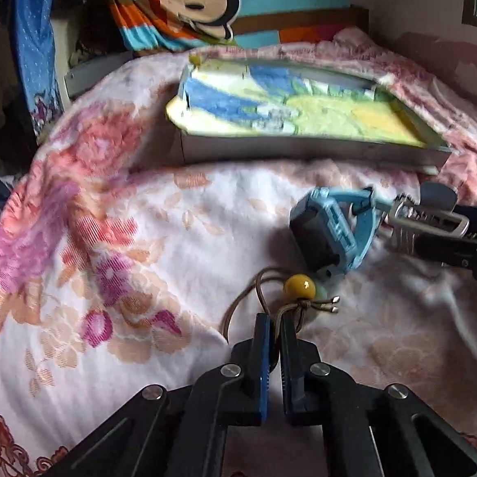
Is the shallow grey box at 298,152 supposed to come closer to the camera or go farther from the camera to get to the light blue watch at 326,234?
Closer
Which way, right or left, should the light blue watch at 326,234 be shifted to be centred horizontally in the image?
Left
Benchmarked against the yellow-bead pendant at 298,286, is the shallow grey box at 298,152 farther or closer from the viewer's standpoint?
Farther
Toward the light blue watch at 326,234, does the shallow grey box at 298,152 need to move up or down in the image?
Down
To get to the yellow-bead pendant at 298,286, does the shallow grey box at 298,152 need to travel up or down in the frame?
Down
